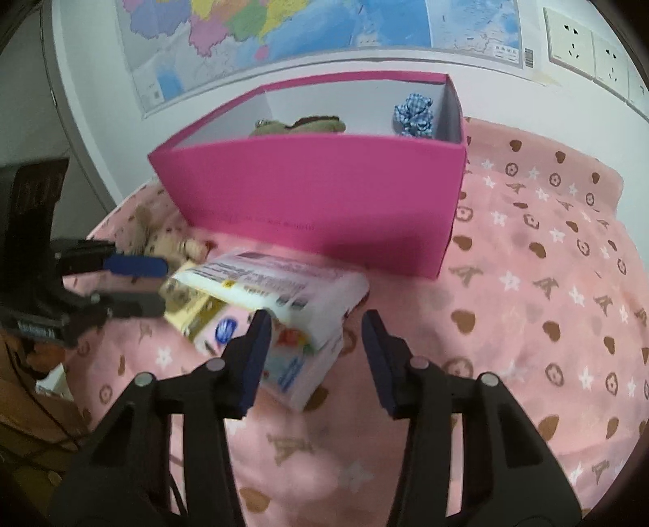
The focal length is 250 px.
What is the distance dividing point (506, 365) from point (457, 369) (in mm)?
35

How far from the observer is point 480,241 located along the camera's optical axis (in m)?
0.182

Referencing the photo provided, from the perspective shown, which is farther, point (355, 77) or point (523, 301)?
point (355, 77)

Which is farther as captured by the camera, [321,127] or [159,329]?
[321,127]

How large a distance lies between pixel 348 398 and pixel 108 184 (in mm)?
1552

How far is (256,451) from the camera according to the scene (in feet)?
0.350

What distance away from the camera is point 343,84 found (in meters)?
0.292

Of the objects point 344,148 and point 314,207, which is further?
point 314,207

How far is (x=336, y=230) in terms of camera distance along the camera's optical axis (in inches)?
6.90

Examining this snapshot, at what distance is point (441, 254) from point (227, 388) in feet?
0.466

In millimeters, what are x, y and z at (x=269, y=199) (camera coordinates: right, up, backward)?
(-33, 41, -180)

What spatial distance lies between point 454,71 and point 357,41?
0.140 metres

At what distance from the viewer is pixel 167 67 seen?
0.396 metres

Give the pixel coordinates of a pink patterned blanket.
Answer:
[547, 283]

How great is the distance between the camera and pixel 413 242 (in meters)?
0.151

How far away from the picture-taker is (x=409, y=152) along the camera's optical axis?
108 mm

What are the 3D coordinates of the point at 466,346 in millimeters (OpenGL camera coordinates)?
(95, -58, -128)

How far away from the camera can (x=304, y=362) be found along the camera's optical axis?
0.396 feet
